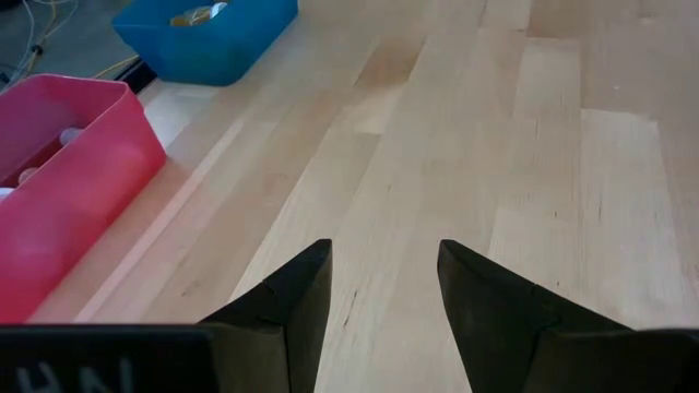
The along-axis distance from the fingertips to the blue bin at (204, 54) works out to 274 millimeters.
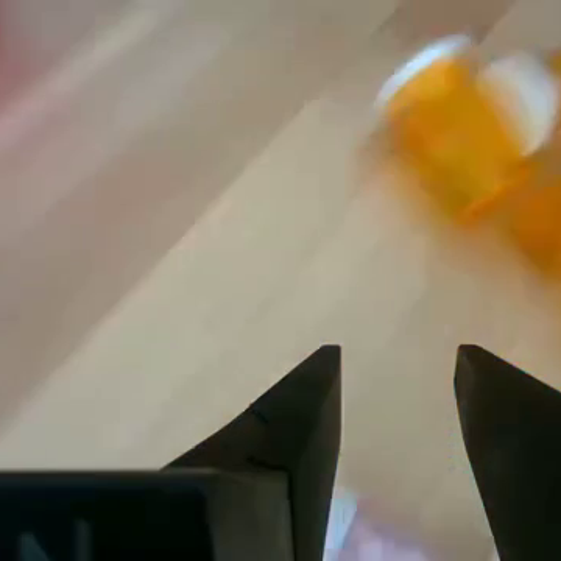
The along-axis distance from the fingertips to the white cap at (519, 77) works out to 120 millimeters.
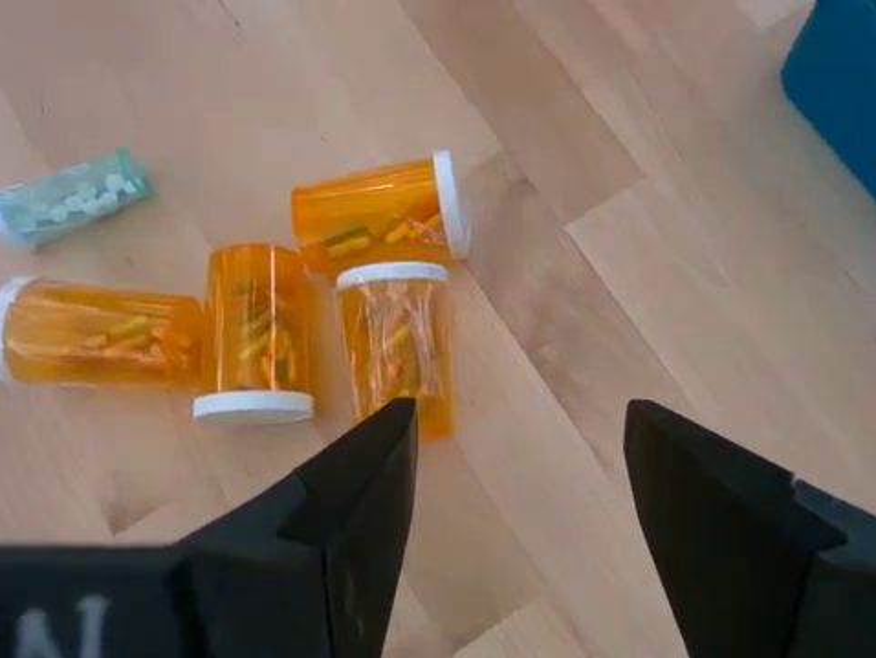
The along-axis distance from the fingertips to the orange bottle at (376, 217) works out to 141 millimeters.
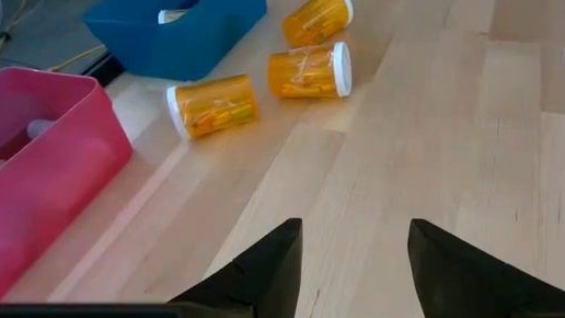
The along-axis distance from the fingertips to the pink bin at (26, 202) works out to 118 millimeters.
